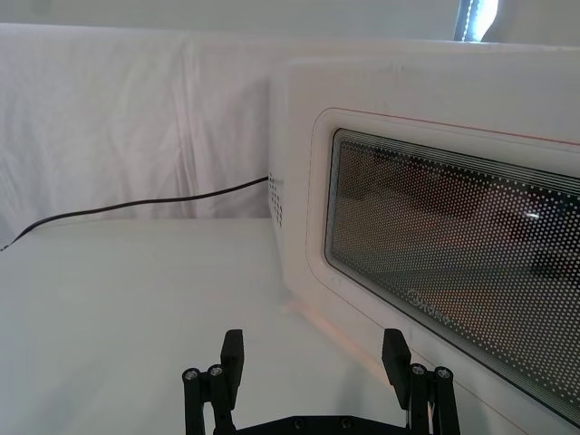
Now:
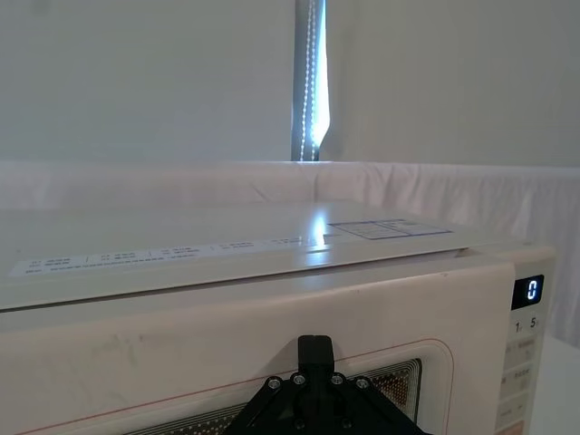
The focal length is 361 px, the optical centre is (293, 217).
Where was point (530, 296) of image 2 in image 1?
out of view
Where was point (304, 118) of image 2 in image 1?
[469, 10]
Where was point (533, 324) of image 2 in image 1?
out of view
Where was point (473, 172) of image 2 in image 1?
out of view
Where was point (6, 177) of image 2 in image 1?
[273, 44]
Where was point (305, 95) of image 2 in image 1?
out of view
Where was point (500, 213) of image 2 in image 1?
out of view
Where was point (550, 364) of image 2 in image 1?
out of view
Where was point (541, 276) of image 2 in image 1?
out of view
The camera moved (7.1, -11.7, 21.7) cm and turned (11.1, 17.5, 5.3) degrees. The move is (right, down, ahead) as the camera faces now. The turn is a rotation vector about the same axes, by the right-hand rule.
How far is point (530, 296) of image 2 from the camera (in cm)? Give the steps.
Match in image 1: out of view, so can't triangulate
Estimated depth ≈ 27.8 cm
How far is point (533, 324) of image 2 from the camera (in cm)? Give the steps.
Match in image 1: out of view, so can't triangulate
Estimated depth ≈ 28.5 cm
